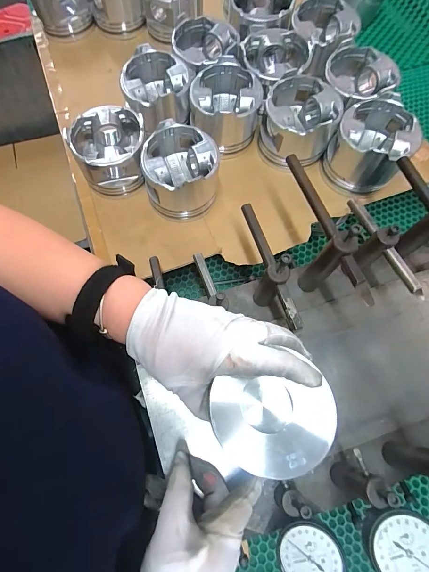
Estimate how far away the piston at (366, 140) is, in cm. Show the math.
Edge pixels: (395, 103), (352, 193)
Physical size ≈ 13.9 cm
Size in the image = √((395 − 352)² + (193 − 103)²) = 100 px
Focal length ≈ 310 px
Distance from the camera = focal length × physical size ÷ size in the image = 310 × 13.9 ÷ 100 = 43.1 cm
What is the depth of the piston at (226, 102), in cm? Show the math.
Edge pixels: (226, 61), (226, 155)
Physical size ≈ 14.1 cm
Size in the image = 155 − 61 = 94 px
Distance from the camera = focal length × physical size ÷ size in the image = 310 × 14.1 ÷ 94 = 46.5 cm
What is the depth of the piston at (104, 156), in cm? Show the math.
Edge pixels: (104, 105), (104, 194)
Physical size ≈ 12.7 cm
Size in the image = 194 − 105 = 89 px
Distance from the camera = focal length × physical size ÷ size in the image = 310 × 12.7 ÷ 89 = 44.2 cm
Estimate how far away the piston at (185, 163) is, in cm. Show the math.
Edge pixels: (180, 123), (180, 220)
Physical size ≈ 13.2 cm
Size in the image = 220 − 123 = 97 px
Distance from the camera = focal length × physical size ÷ size in the image = 310 × 13.2 ÷ 97 = 42.2 cm
